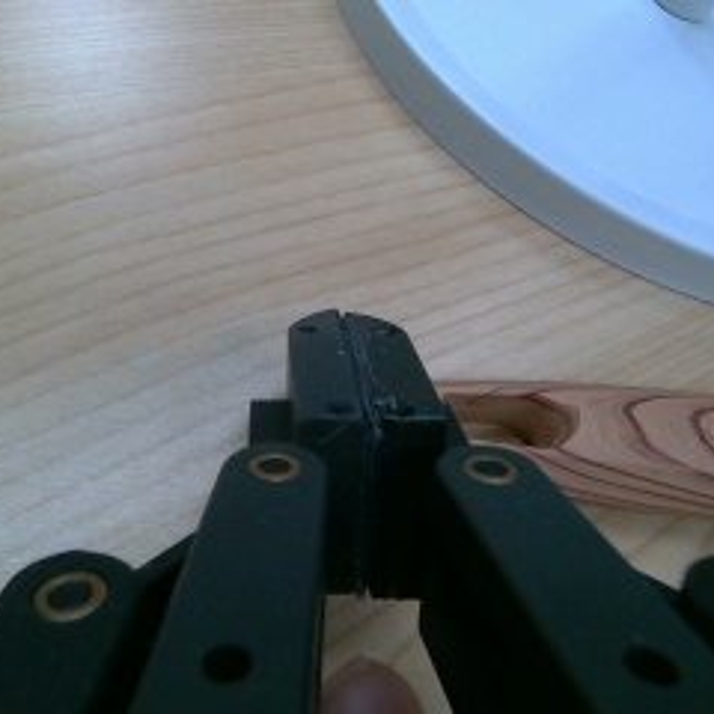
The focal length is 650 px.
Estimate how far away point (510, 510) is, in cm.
6.5
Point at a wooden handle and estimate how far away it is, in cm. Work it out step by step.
Position in the image: (638, 447)
Opposite edges: (668, 507), (680, 394)
Size in pixels = √((680 - 668)² + (507 - 394)²) = 114 px
Actual size ≈ 2.0 cm
Depth = focal length × actual size / size in pixels = 650 × 2.0 / 114 = 11.4 cm
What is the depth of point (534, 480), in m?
0.07
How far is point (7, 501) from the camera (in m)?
0.09
